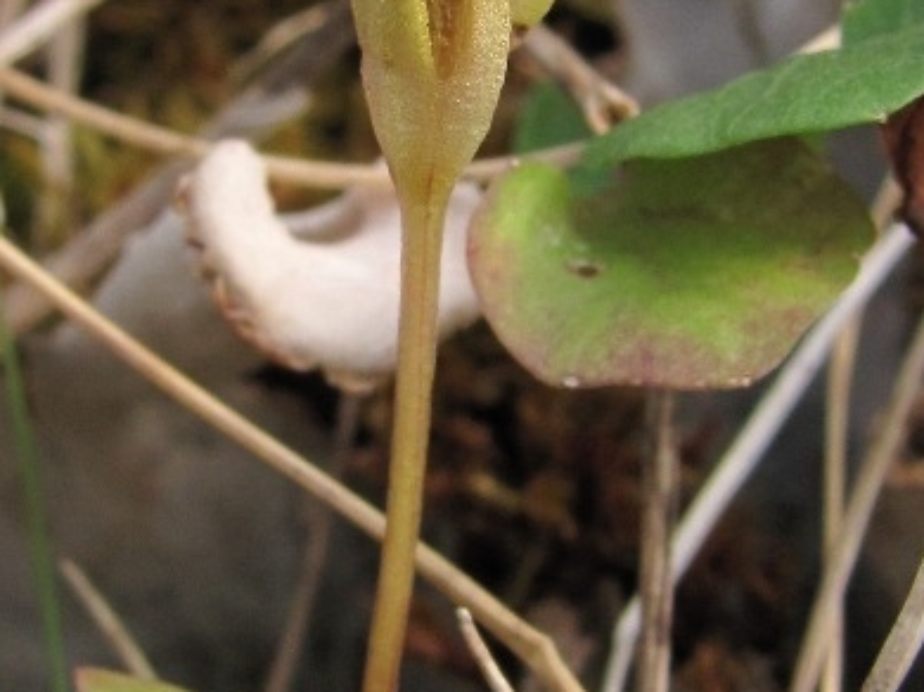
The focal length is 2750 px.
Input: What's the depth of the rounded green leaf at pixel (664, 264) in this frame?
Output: 142mm
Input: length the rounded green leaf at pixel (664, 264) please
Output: 20mm
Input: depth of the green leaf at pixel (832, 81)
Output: 136mm
